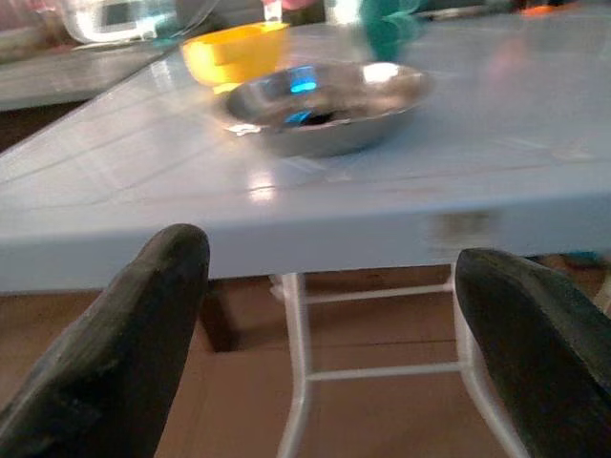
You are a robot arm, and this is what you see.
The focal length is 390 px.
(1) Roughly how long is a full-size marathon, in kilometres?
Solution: About 42 kilometres
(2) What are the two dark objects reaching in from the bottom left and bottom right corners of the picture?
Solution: The gripper's fingers
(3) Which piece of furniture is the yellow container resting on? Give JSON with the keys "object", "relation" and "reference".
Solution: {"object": "yellow container", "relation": "on", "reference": "table"}
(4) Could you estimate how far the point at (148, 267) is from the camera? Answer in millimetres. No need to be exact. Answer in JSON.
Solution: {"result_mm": 74}
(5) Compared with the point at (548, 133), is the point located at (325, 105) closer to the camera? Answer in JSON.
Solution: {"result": false}
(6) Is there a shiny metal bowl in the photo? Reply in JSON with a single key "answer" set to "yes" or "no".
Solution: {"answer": "yes"}
